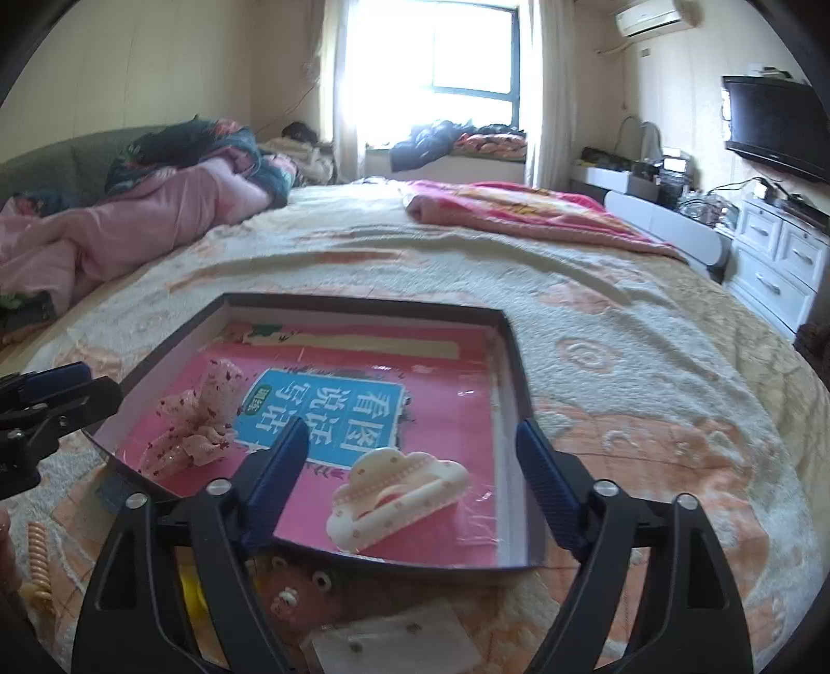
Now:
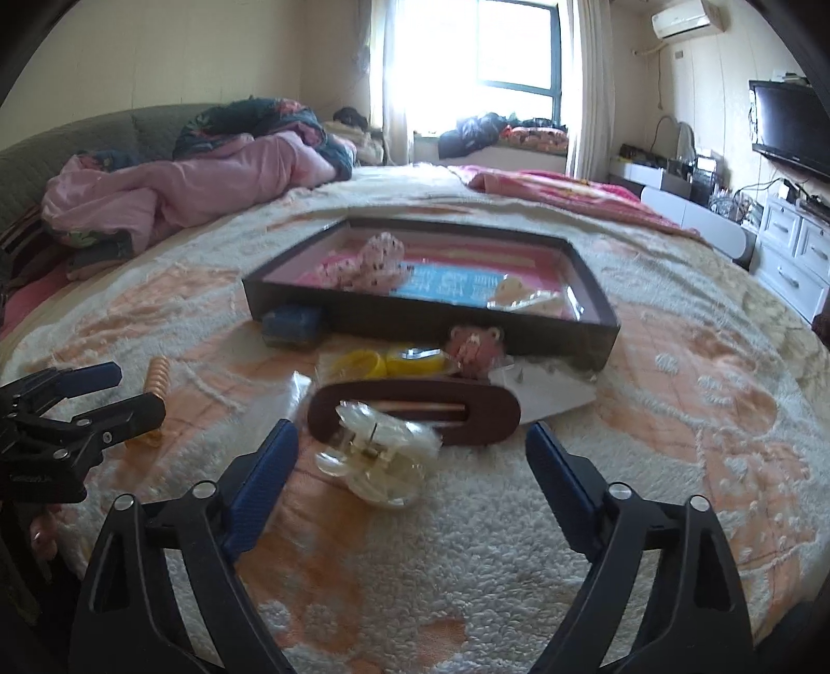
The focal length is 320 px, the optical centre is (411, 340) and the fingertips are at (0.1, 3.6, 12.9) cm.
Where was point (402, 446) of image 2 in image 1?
out of view
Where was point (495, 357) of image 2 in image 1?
[320, 622]
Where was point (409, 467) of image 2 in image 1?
out of view
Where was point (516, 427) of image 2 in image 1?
out of view
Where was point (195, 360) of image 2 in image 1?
[61, 523]
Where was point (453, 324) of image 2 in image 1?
[275, 554]
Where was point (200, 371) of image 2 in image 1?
[63, 543]
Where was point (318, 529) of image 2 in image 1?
out of view
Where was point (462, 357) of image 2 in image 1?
[275, 615]
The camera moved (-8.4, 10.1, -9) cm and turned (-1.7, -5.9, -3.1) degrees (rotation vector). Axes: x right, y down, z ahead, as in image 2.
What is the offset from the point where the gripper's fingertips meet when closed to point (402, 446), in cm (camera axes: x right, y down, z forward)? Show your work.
Match in image 1: out of view, so can't triangulate
Depth by eye ≈ 11.5 cm
Right of the camera ≈ -0.3 cm
Down from the camera ≈ 4.0 cm
Offset = (right, down, depth) - fingertips = (-0.3, 4.0, 11.5) - (0.1, 3.6, 12.9) = (-0.4, 0.4, -1.4) cm
Would the fingertips close on that exact spot? yes
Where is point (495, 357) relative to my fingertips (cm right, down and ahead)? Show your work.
Match in image 1: (320, 622)
Lens distortion: too large to triangulate
Depth by eye ≈ 18.6 cm
Right of the camera = (x - centre x) · depth / focal length = (495 - 411) · 18.6 / 320 = 4.9 cm
Down from the camera = (y - centre y) · depth / focal length = (357 - 340) · 18.6 / 320 = 1.0 cm
Offset = (right, down, depth) - fingertips = (4.9, 1.0, 18.6) - (0.1, 3.6, 12.9) = (4.8, -2.6, 5.7) cm
Would the fingertips close on that exact spot? no
